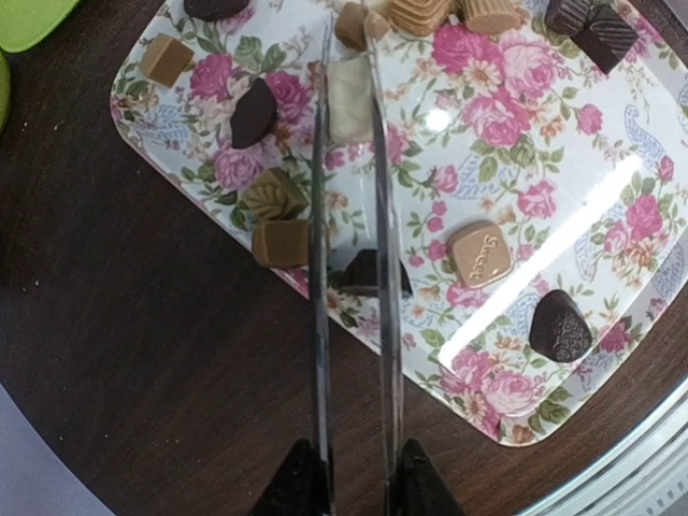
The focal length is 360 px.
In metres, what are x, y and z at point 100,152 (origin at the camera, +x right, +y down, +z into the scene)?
(-0.154, -0.070, 0.176)

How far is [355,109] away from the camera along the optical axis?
0.424 feet

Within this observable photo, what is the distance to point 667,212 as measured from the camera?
14.0 centimetres

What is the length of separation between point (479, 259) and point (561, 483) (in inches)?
6.91

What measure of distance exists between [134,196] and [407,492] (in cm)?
19.7

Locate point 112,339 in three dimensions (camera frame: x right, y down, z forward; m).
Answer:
(-0.160, 0.047, 0.201)

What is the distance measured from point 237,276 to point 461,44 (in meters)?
0.158

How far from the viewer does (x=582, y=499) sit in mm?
187

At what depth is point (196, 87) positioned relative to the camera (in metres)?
0.157

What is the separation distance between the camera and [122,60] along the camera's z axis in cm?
16.2

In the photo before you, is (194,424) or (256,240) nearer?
(256,240)

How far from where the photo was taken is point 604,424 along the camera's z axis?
0.174 meters

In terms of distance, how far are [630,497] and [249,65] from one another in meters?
0.379

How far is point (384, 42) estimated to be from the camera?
142 millimetres

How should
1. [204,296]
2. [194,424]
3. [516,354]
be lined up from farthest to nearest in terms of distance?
[194,424]
[204,296]
[516,354]

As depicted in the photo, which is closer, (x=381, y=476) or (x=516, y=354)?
(x=516, y=354)

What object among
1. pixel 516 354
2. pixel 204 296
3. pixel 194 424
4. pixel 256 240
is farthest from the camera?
pixel 194 424

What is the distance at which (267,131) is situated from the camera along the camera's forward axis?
15.0cm

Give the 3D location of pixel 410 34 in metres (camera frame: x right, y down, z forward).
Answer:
(0.026, -0.106, 0.140)

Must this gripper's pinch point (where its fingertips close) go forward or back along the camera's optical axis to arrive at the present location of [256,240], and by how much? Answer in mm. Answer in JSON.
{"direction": "forward", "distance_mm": 46}

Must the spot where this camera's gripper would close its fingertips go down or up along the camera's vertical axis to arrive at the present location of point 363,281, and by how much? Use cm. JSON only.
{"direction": "up", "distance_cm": 4.8}

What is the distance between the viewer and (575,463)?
0.182 m

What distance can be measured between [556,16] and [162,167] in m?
0.192

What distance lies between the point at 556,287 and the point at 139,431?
0.285 meters

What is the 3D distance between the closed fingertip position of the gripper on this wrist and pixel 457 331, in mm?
91

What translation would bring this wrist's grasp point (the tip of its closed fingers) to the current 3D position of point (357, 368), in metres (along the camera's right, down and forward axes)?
(0.001, -0.001, 0.090)
